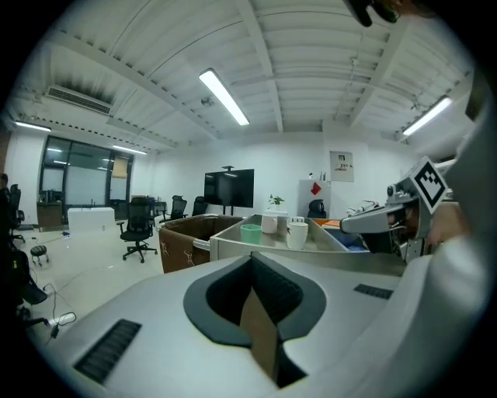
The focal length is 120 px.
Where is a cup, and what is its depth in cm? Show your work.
Position in the image: (251, 232)
Opposite edges: (240, 233), (261, 233)
Size in pixels = 261 - 240 = 21 px
Actual size ≈ 6.3 cm
Distance = focal length × actual size / size in pixels = 120 × 6.3 / 21 = 36.0 cm
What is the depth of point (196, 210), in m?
2.955
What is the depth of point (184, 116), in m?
1.885
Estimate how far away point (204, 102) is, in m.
1.370
